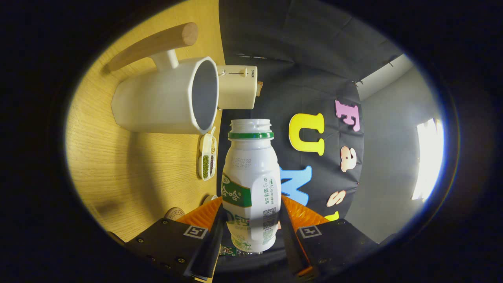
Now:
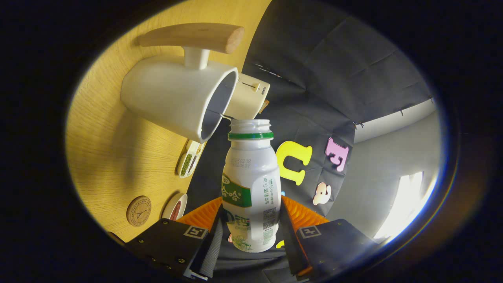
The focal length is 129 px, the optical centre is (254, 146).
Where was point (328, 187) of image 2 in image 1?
[351, 150]
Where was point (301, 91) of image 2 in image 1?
[290, 65]
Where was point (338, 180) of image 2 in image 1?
[359, 140]
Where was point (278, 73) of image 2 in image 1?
[262, 55]
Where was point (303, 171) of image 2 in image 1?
[321, 140]
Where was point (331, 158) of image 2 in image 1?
[345, 120]
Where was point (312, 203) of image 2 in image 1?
[341, 170]
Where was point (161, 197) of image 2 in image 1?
[192, 204]
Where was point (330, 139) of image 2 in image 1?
[336, 101]
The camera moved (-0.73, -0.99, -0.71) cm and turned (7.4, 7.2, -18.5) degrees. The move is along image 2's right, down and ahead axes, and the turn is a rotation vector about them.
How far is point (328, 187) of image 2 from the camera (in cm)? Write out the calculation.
In image 1: (351, 150)
Lens distortion: too large to triangulate
Depth by eye ≈ 106.0 cm
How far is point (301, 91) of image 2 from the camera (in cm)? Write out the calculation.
In image 1: (290, 65)
Lens distortion: too large to triangulate
Depth by eye ≈ 114.0 cm
